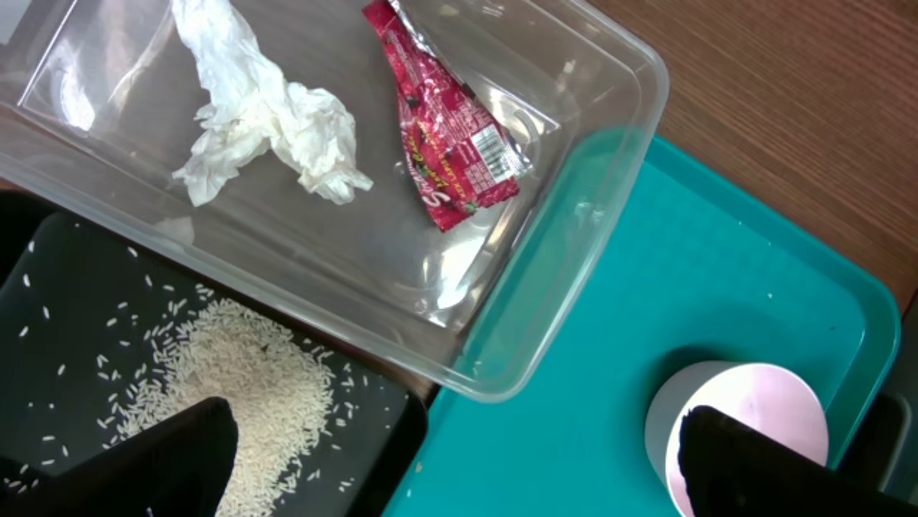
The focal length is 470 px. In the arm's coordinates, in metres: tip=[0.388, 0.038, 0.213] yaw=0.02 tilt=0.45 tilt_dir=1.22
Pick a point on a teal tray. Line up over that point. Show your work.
Teal tray: at (719, 286)
Where the gripper would land: (402, 297)
Offset right in the image ≈ 0.236 m
Offset up in the image ≈ 0.005 m
Image right, in the arm's axes = (cos(yaw), sin(yaw)) = (cos(0.02), sin(0.02)) = (1.000, 0.020)
Image up, in the arm's axes = (-sin(yaw), cos(yaw)) = (-0.020, 1.000)
Move = offset right · image right + offset up · image up = 0.236 · (1.000, 0.020) + 0.005 · (-0.020, 1.000) = (0.236, 0.010) m
Goal = tip + move = (0.388, 0.038) + (0.236, 0.010) = (0.624, 0.048) m
Length of the move = √(0.236² + 0.010²) = 0.236 m
Lined up before the move (within 0.02 m)? 0.236 ≥ 0.02, so no
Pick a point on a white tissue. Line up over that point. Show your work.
White tissue: at (263, 114)
Where the gripper would land: (402, 297)
Offset right in the image ≈ -0.075 m
Offset up in the image ≈ 0.104 m
Image right, in the arm's axes = (cos(yaw), sin(yaw)) = (cos(0.02), sin(0.02)) = (1.000, 0.020)
Image up, in the arm's axes = (-sin(yaw), cos(yaw)) = (-0.020, 1.000)
Move = offset right · image right + offset up · image up = -0.075 · (1.000, 0.020) + 0.104 · (-0.020, 1.000) = (-0.077, 0.102) m
Goal = tip + move = (0.388, 0.038) + (-0.077, 0.102) = (0.311, 0.140) m
Length of the move = √((-0.077)² + 0.102²) = 0.128 m
Lined up before the move (within 0.02 m)? 0.128 ≥ 0.02, so no
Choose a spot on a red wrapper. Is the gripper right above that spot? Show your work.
Red wrapper: at (464, 162)
Where the gripper would land: (402, 297)
Offset right in the image ≈ 0.036 m
Offset up in the image ≈ 0.085 m
Image right, in the arm's axes = (cos(yaw), sin(yaw)) = (cos(0.02), sin(0.02)) = (1.000, 0.020)
Image up, in the arm's axes = (-sin(yaw), cos(yaw)) = (-0.020, 1.000)
Move = offset right · image right + offset up · image up = 0.036 · (1.000, 0.020) + 0.085 · (-0.020, 1.000) = (0.034, 0.086) m
Goal = tip + move = (0.388, 0.038) + (0.034, 0.086) = (0.422, 0.124) m
Length of the move = √(0.034² + 0.086²) = 0.092 m
Lined up (within 0.02 m)? 0.092 ≥ 0.02, so no
